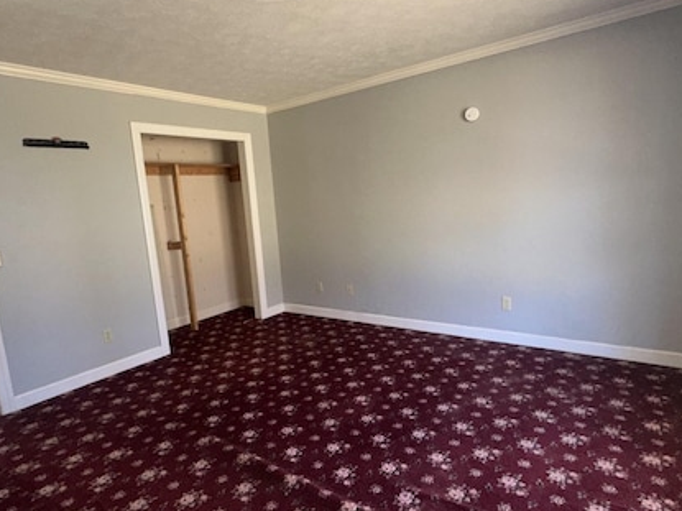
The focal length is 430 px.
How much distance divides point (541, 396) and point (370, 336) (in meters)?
1.78

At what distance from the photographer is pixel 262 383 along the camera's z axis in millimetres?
3387

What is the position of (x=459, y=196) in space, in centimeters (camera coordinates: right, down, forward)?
(108, -54, 402)

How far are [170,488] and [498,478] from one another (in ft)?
5.52

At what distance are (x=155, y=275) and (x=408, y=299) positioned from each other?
8.36ft

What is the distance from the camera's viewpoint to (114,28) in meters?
2.55

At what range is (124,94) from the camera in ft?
12.3

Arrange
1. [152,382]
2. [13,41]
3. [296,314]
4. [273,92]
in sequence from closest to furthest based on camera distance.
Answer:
[13,41] < [152,382] < [273,92] < [296,314]

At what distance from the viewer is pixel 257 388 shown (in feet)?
10.8

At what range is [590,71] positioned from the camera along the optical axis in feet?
10.8

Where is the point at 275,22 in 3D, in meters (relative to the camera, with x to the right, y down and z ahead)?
(-0.42, -1.45, 2.69)

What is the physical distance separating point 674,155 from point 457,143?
155 centimetres

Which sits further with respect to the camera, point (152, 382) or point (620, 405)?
point (152, 382)

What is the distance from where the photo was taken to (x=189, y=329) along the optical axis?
4965mm

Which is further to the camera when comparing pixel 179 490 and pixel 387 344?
pixel 387 344

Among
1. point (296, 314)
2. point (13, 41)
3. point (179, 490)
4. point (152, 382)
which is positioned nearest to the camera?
point (179, 490)

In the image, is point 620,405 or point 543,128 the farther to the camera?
point 543,128

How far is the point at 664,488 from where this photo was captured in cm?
203

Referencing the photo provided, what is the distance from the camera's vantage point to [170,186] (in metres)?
5.09

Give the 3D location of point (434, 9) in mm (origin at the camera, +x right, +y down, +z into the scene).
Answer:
(577, -1544, 2756)

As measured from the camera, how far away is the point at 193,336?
472 cm

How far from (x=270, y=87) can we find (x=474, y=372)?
3.22m

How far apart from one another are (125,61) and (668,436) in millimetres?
4244
